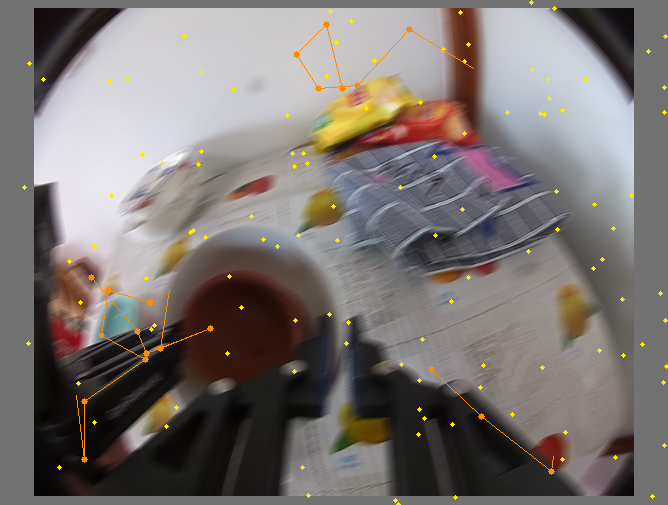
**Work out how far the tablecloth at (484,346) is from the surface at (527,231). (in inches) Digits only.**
5.3

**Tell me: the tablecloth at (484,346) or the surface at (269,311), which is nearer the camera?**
surface at (269,311)

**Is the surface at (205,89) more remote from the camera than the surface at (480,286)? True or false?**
true

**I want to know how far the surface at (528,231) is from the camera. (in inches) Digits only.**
7.4

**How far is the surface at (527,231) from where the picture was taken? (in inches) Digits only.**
7.4

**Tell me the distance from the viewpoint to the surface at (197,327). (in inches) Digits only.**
4.3

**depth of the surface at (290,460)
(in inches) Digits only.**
5.5

